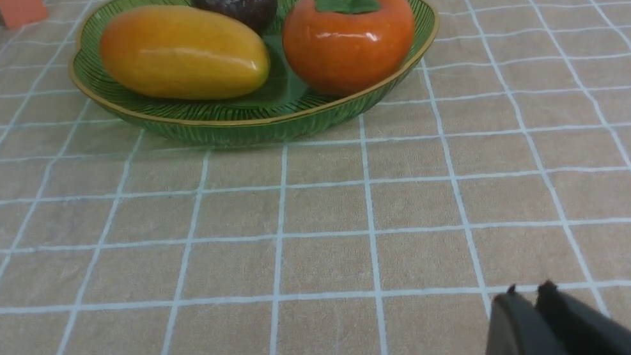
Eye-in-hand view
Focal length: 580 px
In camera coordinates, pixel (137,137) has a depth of 38 centimeters.
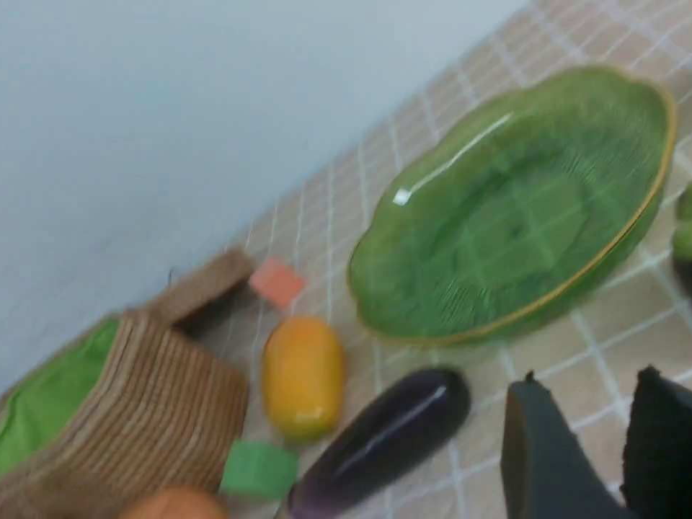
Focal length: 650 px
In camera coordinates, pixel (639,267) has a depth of 37 centimeters.
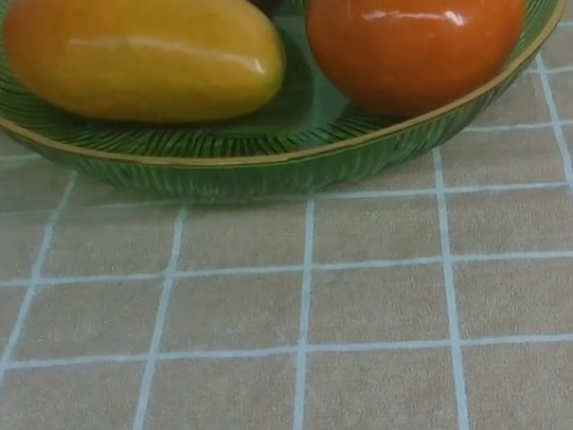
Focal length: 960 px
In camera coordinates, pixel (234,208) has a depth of 36 centimeters.
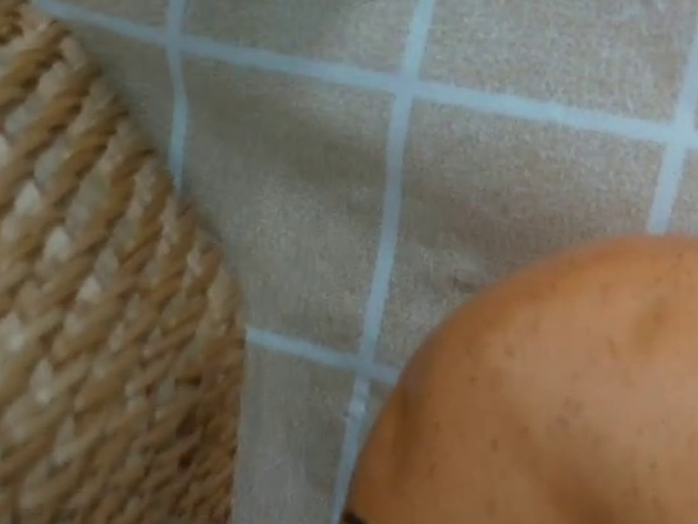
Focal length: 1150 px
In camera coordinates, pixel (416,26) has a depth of 17 centimeters.
